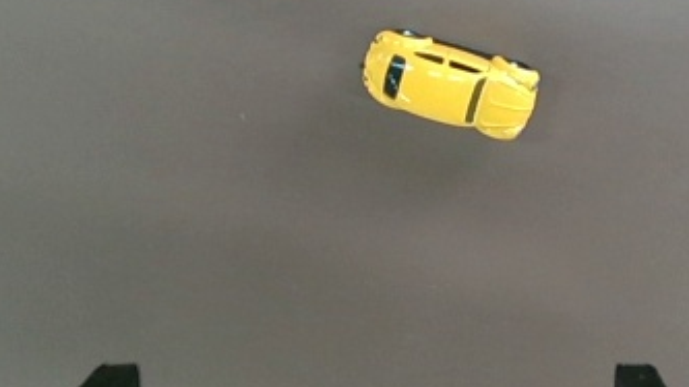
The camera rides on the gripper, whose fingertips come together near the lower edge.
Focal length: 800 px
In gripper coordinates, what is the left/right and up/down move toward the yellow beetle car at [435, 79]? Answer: You'd move 13mm to the right and 34mm up.
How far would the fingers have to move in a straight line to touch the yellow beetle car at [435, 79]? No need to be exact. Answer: The gap is 307mm.
